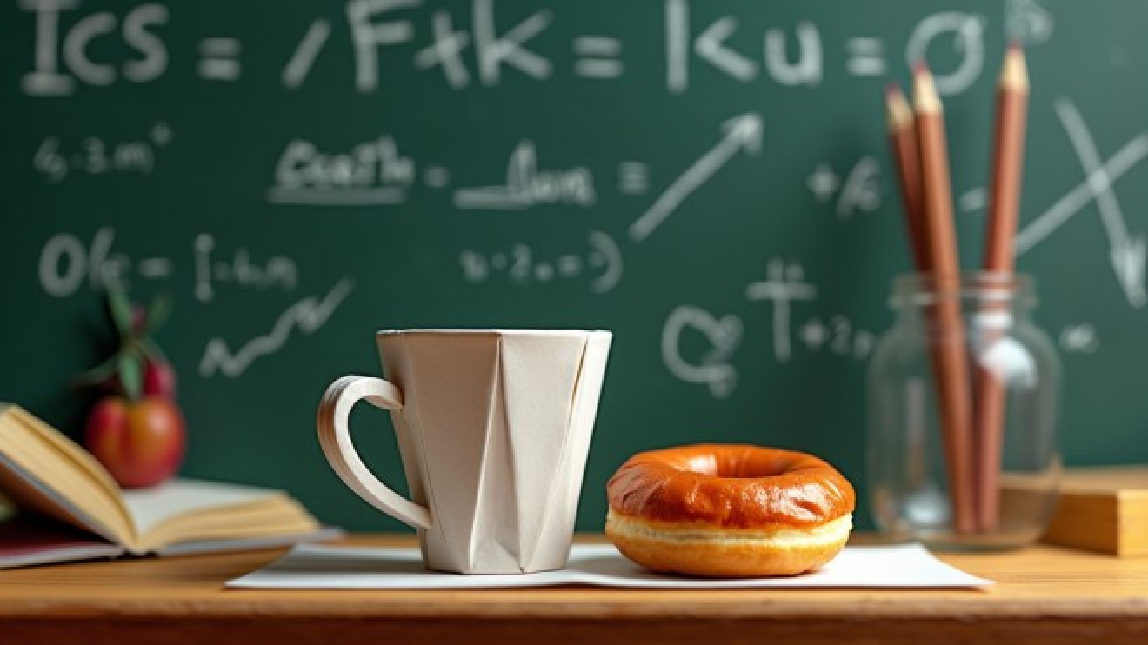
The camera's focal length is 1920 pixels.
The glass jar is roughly 7.9 centimetres across.
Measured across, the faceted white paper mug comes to 9.6 centimetres.
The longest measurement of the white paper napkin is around 27.6 centimetres.
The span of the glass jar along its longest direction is 11.3 centimetres.
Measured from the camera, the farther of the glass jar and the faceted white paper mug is the glass jar.
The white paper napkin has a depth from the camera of 69.7 centimetres.
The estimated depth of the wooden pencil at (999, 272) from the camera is 82.6 centimetres.
